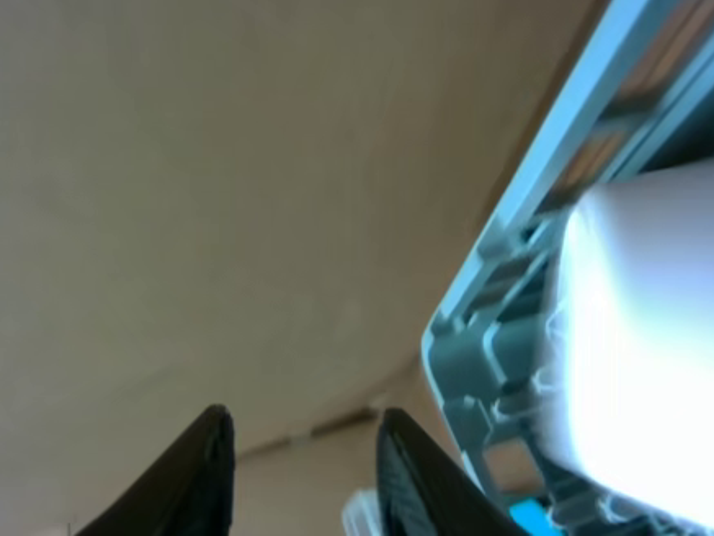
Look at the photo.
**What about the dish at [700, 324], within 28 centimeters of the jaw tips? Answer in JSON.**
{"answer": true}

